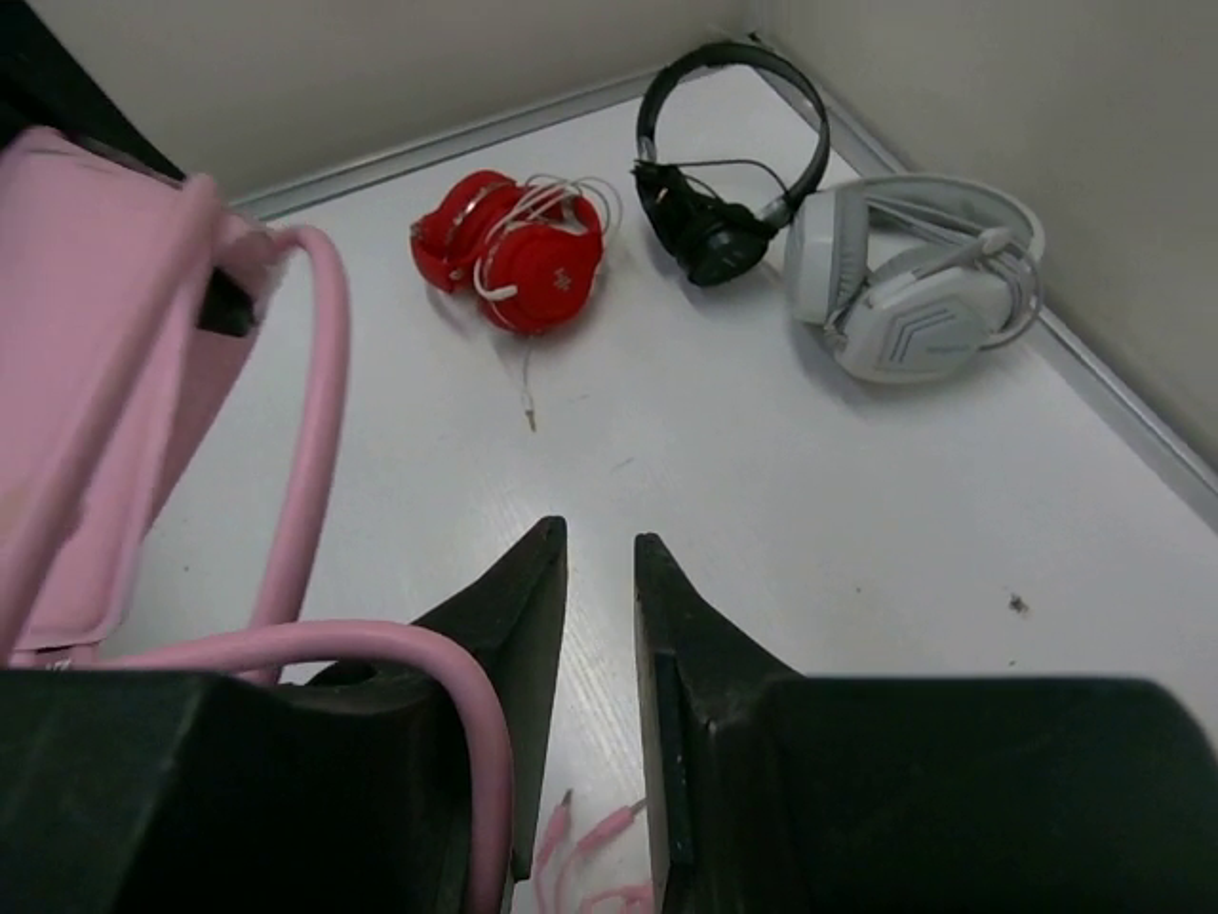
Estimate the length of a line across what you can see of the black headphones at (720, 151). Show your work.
Real span ≈ 16.7 cm
Endpoints: (657, 234), (788, 64)
Span in the image = √((788 - 657)² + (234 - 64)²) = 215 px
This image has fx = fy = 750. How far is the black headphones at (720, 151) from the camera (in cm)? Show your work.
Depth = focal length × real span / span in the image = 750 × 16.7 / 215 = 58.3 cm
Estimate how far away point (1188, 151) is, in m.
0.454
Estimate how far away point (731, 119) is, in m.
0.710
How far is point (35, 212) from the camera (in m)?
0.133
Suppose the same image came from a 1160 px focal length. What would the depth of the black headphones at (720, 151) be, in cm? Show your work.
Depth = focal length × real span / span in the image = 1160 × 16.7 / 215 = 90.1 cm
